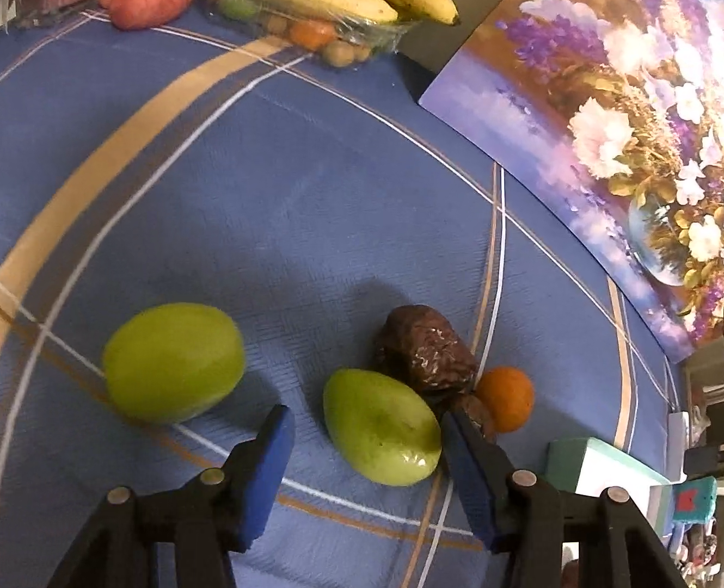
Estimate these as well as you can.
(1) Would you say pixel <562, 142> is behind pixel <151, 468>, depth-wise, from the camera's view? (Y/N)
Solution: Y
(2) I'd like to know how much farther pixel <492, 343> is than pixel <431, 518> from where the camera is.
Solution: I'd say 2.1 inches.
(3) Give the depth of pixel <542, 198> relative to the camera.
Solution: Somewhere near 11.2 inches.
